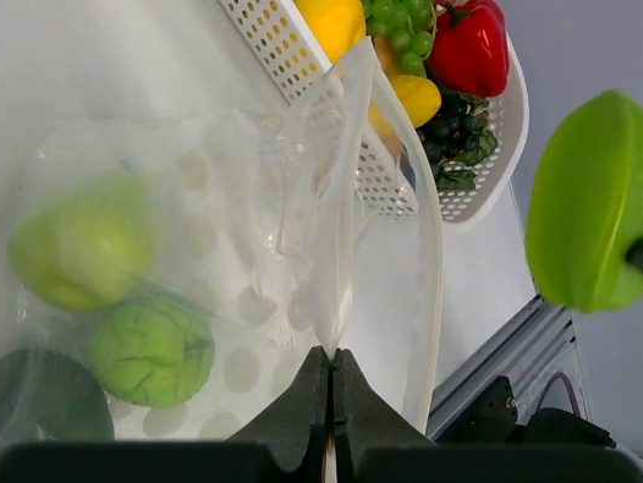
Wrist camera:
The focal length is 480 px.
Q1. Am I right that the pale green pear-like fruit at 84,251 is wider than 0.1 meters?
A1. No.

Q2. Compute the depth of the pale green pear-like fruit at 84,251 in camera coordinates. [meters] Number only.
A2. 0.266

